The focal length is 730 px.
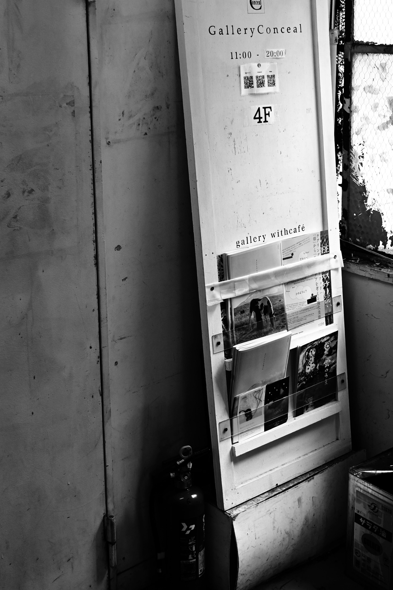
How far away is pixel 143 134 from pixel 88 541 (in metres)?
1.36

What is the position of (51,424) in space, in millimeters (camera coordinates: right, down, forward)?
(-453, 400, 2307)

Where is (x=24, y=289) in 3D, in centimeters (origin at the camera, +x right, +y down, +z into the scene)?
(-51, -2, 217)

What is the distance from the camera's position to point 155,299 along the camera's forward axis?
2505 millimetres

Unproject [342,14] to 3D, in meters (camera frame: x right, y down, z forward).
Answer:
(0.57, -1.10, 2.81)

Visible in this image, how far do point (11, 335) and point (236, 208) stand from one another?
0.86 metres

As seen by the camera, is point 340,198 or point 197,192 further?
point 340,198

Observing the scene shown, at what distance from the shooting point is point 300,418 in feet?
9.09

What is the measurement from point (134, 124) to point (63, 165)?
29cm

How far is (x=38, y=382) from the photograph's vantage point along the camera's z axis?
225 centimetres

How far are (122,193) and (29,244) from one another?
0.36m

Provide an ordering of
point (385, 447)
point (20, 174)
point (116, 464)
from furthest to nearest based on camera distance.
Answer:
point (385, 447)
point (116, 464)
point (20, 174)

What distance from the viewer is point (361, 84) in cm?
283

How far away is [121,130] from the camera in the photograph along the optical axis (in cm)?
229

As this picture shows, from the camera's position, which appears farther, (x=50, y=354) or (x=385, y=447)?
(x=385, y=447)

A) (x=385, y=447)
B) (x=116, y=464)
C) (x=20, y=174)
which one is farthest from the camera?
(x=385, y=447)

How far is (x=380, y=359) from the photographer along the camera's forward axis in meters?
2.91

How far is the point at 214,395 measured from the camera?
250 cm

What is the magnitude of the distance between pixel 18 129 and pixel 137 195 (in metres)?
0.46

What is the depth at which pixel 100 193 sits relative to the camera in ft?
7.47

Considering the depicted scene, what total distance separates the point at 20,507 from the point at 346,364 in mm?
1359

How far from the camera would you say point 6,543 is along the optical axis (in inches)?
89.7
